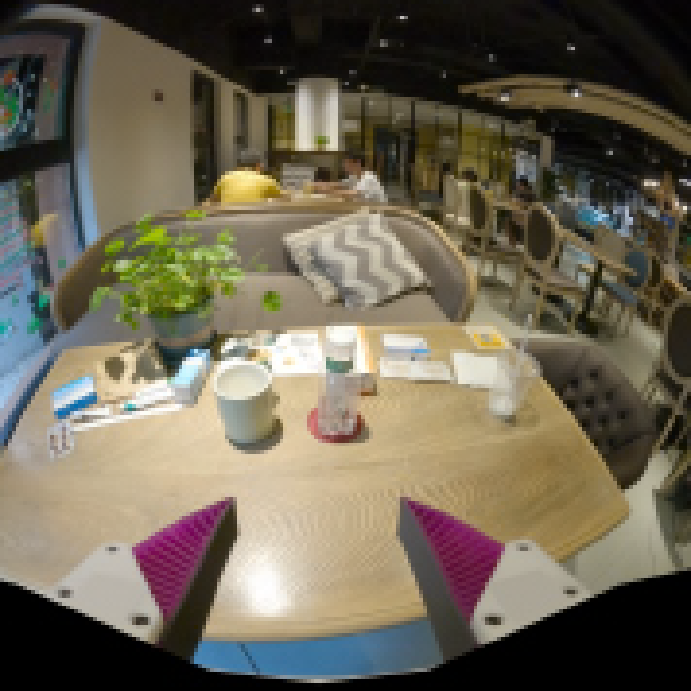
Question: Which is further into the scene, the point at (421, 188) or the point at (71, 277)?
Answer: The point at (421, 188) lies farther out.

Question: The point at (48, 405) is how far from the point at (176, 157)?
Answer: Close to 2925 millimetres.

Question: If you measured straight from the point at (71, 277) to the point at (421, 188) with a ruler, what would you get?
Answer: My estimate is 6163 millimetres.

Question: The point at (258, 347) is how far from the camera?
Answer: Close to 701 millimetres.

